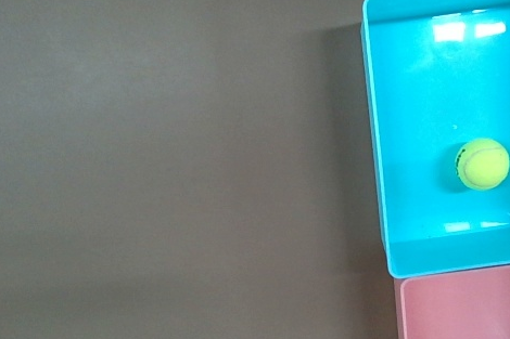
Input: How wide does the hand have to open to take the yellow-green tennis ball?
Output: approximately 63 millimetres
